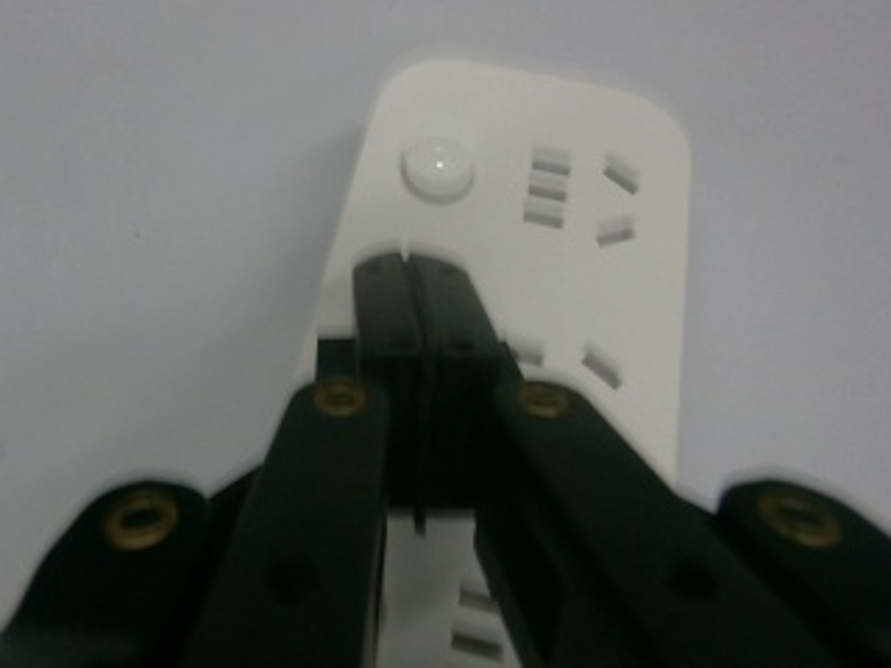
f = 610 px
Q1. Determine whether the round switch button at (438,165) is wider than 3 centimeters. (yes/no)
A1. no

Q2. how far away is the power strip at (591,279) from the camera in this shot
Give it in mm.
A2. ~117 millimeters

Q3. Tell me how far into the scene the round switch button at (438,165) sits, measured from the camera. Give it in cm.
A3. ~12.6 centimeters

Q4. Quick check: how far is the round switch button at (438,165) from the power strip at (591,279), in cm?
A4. ~3.9 centimeters

